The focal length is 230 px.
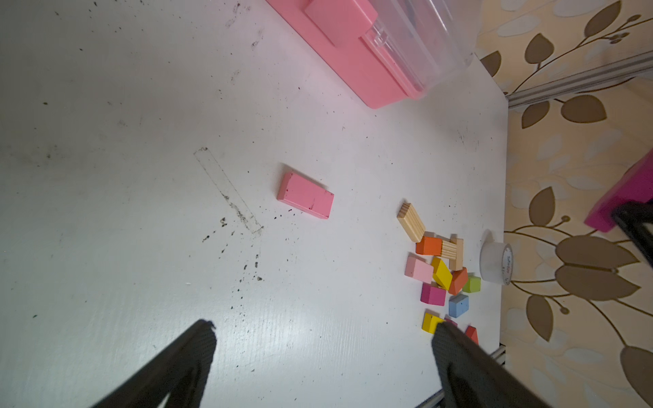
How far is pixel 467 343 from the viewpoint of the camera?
7.8 cm

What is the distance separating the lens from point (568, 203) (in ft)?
2.058

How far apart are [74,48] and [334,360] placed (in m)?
0.348

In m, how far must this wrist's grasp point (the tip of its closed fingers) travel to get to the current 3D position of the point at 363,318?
0.239

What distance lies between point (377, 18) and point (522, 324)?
2.796ft

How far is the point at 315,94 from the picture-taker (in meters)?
0.264

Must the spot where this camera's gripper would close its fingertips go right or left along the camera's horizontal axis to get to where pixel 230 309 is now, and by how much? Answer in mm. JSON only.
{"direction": "left", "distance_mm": 86}

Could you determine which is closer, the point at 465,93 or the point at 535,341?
the point at 465,93

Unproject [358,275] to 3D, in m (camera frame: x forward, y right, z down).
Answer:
(0.305, 0.044, 0.090)

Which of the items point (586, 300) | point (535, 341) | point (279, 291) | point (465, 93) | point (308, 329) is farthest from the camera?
point (535, 341)

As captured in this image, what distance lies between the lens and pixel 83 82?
0.491ft

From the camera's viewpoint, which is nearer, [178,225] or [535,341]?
[178,225]

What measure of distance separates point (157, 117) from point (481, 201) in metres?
0.660

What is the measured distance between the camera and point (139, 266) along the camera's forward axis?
166mm

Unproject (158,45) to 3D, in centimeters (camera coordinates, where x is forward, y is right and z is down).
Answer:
(17.4, -12.8, -11.4)

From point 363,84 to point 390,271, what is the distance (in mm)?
247

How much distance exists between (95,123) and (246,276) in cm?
15.3

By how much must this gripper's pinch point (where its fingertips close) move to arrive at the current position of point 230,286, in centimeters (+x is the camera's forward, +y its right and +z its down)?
(11.0, -8.6, 2.0)

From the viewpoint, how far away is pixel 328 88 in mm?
276

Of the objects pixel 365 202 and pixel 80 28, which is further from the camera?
pixel 365 202

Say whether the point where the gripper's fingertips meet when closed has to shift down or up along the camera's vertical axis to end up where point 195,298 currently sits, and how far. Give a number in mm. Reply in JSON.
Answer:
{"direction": "down", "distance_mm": 23}

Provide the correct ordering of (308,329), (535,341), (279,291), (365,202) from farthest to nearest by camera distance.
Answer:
(535,341)
(365,202)
(308,329)
(279,291)

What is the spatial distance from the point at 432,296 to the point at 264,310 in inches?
11.87

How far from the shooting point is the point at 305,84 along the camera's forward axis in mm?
255

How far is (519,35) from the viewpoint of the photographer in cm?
53.2

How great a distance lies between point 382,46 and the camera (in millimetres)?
222

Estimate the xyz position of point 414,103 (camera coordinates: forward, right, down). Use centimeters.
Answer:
(38.9, 15.2, -16.1)
